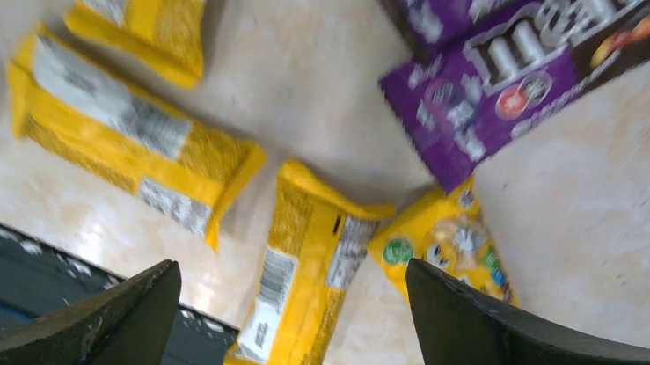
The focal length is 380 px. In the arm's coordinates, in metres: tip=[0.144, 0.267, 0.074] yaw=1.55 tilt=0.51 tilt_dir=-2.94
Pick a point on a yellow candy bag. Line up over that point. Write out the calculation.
Yellow candy bag: at (323, 230)
Spot straight below the gripper: (307, 220)
Gap right in the image ~ 0.008 m
Gap up in the image ~ -0.005 m
Image right, in the arm's axes = (cos(yaw), sin(yaw)) = (cos(1.55), sin(1.55)) = (0.021, 1.000)
Image up, in the arm's axes = (-sin(yaw), cos(yaw)) = (-1.000, 0.021)
Move = gap right * image right + gap up * image up = 0.008 * (0.021, 1.000) + (-0.005) * (-1.000, 0.021) = (0.005, 0.008) m
Goal = tip + move = (0.144, 0.267) + (0.005, 0.008) = (0.149, 0.275) m
Distance to move = sqrt(0.005**2 + 0.008**2) = 0.009 m
Lined up before the move (within 0.02 m)? 0.009 < 0.02, so yes
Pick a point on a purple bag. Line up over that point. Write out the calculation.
Purple bag: at (551, 47)
Spot straight below the gripper: (307, 220)
Gap right in the image ~ 0.096 m
Gap up in the image ~ 0.081 m
Image right, in the arm's axes = (cos(yaw), sin(yaw)) = (cos(1.55), sin(1.55)) = (0.021, 1.000)
Image up, in the arm's axes = (-sin(yaw), cos(yaw)) = (-1.000, 0.021)
Move = gap right * image right + gap up * image up = 0.096 * (0.021, 1.000) + 0.081 * (-1.000, 0.021) = (-0.079, 0.098) m
Goal = tip + move = (0.144, 0.267) + (-0.079, 0.098) = (0.065, 0.365) m
Distance to move = sqrt((-0.079)**2 + 0.098**2) = 0.126 m
Lined up before the move (within 0.02 m)? 0.126 >= 0.02, so no
